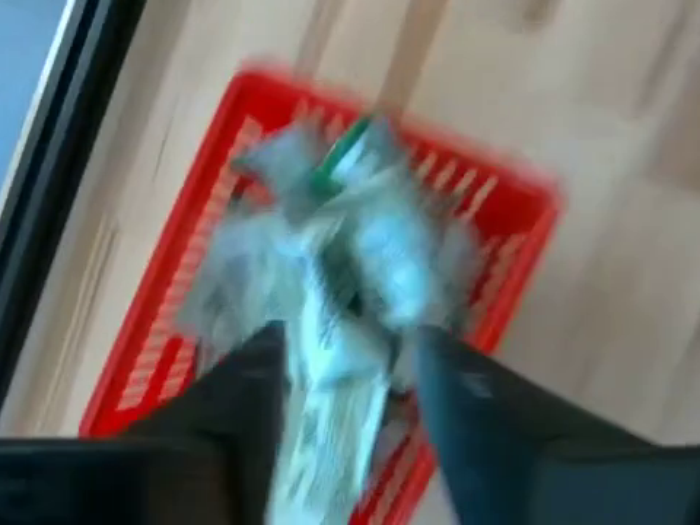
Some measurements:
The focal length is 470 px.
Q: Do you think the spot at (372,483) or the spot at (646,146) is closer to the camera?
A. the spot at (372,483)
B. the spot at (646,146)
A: A. the spot at (372,483)
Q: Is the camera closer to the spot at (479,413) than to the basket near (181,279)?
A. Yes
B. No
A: A. Yes
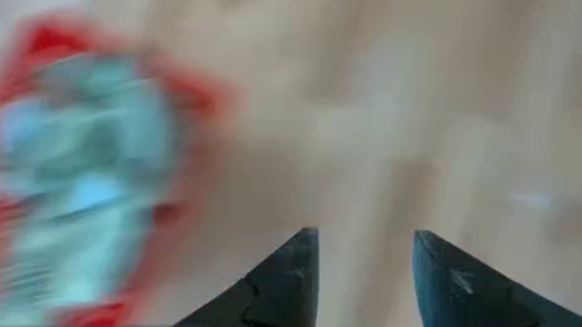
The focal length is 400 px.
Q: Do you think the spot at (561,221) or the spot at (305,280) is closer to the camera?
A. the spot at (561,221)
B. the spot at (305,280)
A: B. the spot at (305,280)
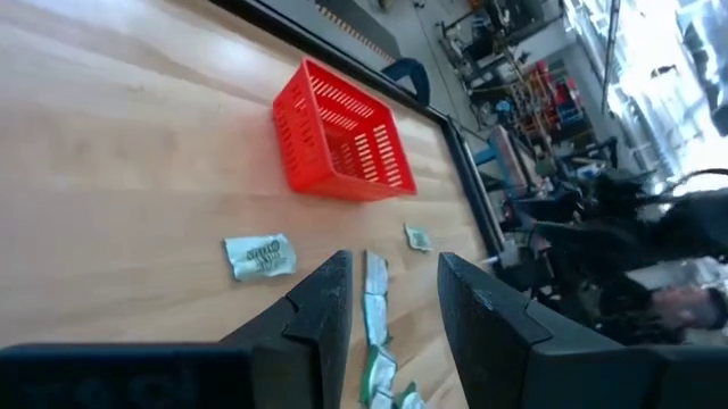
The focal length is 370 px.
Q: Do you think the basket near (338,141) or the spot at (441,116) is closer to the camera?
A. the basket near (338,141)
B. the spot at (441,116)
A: A. the basket near (338,141)
